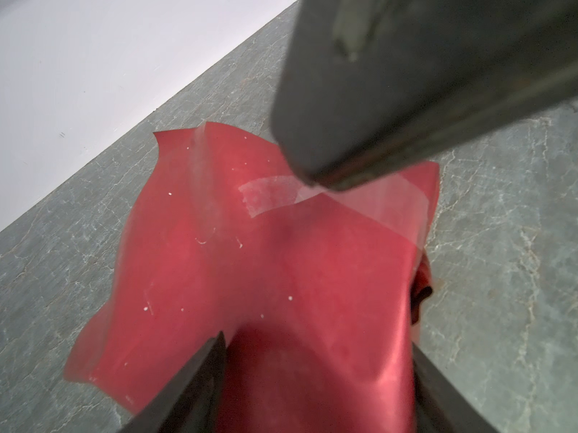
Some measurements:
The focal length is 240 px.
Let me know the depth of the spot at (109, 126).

I'd say 41.8 centimeters.

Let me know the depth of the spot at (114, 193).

I'd say 34.0 centimeters.

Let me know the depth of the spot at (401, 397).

I'd say 7.0 centimeters.

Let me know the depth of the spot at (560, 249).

I'd say 13.7 centimeters.

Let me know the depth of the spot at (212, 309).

I'd say 11.1 centimeters.

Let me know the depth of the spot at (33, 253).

I'd say 33.9 centimeters.

